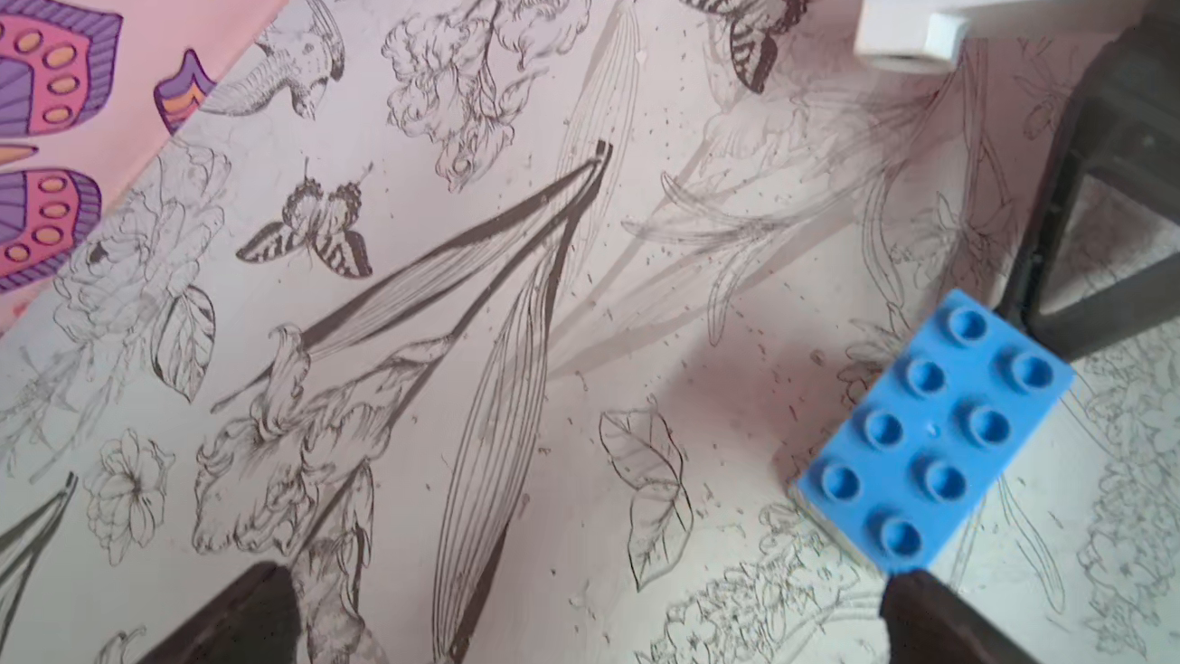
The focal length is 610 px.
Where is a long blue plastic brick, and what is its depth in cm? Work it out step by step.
Pixel: (895, 483)
Edges: (846, 544), (1018, 332)
Span in pixels = √((1018 - 846)² + (544 - 332)²) = 273 px
Physical span ≈ 6.5 cm
Depth = focal length · physical span / span in pixels = 610 · 6.5 / 273 = 14.5 cm
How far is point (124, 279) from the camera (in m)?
0.38
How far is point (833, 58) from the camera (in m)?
0.30
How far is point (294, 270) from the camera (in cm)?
34.9
